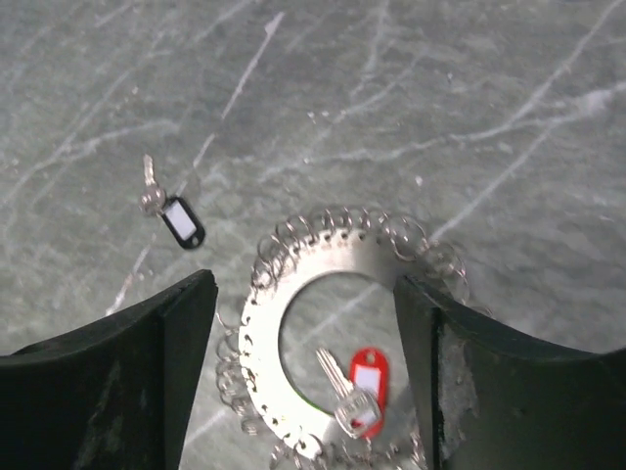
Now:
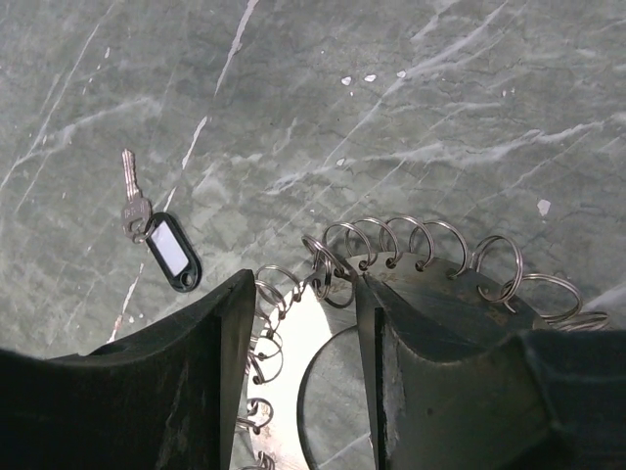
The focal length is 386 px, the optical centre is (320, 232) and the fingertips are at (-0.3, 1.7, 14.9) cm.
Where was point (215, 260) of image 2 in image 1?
[216, 226]
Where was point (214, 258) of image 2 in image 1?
[215, 224]
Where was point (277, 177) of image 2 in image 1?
[264, 171]
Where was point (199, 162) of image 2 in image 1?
[207, 162]
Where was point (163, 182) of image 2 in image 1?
[177, 176]
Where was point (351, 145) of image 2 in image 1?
[313, 151]
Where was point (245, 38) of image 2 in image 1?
[245, 87]
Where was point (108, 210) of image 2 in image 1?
[126, 198]
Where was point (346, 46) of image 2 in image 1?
[311, 95]
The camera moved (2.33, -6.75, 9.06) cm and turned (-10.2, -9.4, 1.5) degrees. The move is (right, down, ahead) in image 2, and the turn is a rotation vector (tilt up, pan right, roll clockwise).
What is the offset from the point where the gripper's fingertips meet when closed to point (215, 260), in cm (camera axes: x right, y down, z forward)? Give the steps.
In image 1: (216, 226)
Lens distortion: small
Corrected for the turn = (216, 226) rotated by (10.2, 9.4, -1.5) degrees = (280, 159)
Disparity in y = 159 - 260 = -101 px
Pixels from centre = 159 - 232 = -73 px
Depth = (focal length × move down - pixels from centre × move ahead) / disparity = (386 × (-6.75) - (-73) × 9.06) / (-101) = (-2605.5 - (-661.38)) / (-101) = -1944.12 / (-101) = 19.2 cm
Right of the camera = (x - centre x) × depth / focal length = (215 - 320) × 19.2 / 386 = -5.2 cm
Down from the camera = (y - centre y) × depth / focal length = (260 - 232) × 19.2 / 386 = 1.4 cm
From the fingertips = (right, down, depth) - fingertips = (-5.2, 1.4, 19.2) - (-0.3, 1.7, 14.9) = (-4.9, -0.3, 4.3) cm
Would closing now pinch that exact spot? no
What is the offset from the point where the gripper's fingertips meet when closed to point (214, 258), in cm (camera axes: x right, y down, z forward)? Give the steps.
In image 1: (215, 224)
Lens distortion: small
Corrected for the turn = (215, 224) rotated by (10.2, 9.4, -1.5) degrees = (278, 157)
Disparity in y = 157 - 258 = -101 px
Pixels from centre = 157 - 232 = -75 px
Depth = (focal length × move down - pixels from centre × move ahead) / disparity = (386 × (-6.75) - (-75) × 9.06) / (-101) = (-2605.5 - (-679.5)) / (-101) = -1926 / (-101) = 19.1 cm
Right of the camera = (x - centre x) × depth / focal length = (214 - 320) × 19.1 / 386 = -5.2 cm
Down from the camera = (y - centre y) × depth / focal length = (258 - 232) × 19.1 / 386 = 1.3 cm
From the fingertips = (right, down, depth) - fingertips = (-5.2, 1.3, 19.1) - (-0.3, 1.7, 14.9) = (-4.9, -0.4, 4.2) cm
Would closing now pinch that exact spot? no
